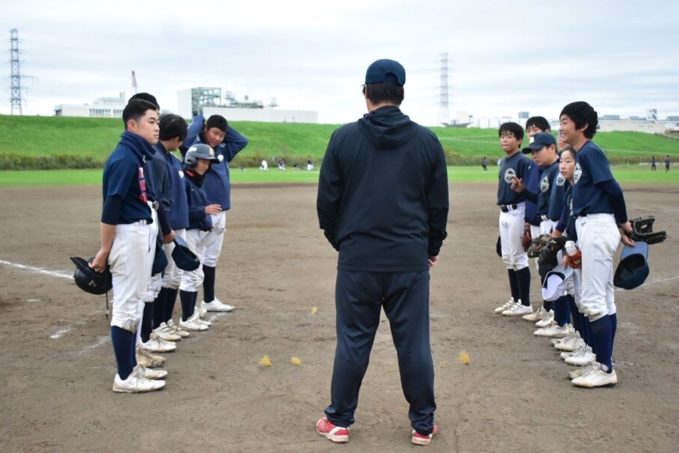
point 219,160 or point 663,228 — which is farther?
point 663,228

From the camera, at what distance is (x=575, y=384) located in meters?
5.45

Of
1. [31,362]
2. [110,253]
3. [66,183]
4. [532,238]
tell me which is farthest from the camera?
[66,183]

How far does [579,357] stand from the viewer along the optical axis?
19.9ft

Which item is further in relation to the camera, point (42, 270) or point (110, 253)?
point (42, 270)

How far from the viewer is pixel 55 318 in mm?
7846

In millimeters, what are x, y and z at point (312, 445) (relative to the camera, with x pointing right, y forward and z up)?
(-179, 4325, -1442)

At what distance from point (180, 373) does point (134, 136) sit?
217 centimetres

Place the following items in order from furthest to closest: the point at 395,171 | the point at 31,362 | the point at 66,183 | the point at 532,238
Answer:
the point at 66,183 > the point at 532,238 > the point at 31,362 > the point at 395,171

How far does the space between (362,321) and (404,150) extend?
3.78ft

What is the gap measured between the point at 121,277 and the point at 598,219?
3.98m

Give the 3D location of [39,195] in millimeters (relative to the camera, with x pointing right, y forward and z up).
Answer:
(-12476, 27394, 1287)

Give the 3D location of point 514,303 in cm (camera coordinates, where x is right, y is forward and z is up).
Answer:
(218, 810, -96)

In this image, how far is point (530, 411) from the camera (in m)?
4.90

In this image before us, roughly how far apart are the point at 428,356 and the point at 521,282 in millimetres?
4168

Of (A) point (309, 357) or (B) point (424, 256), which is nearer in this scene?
(B) point (424, 256)

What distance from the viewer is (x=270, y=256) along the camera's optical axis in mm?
12660

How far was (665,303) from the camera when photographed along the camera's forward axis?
8.44 metres

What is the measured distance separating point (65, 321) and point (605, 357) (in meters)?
5.89

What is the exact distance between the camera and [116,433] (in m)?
4.55

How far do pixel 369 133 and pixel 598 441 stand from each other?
254cm

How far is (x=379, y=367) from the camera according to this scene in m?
6.01

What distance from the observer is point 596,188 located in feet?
17.9
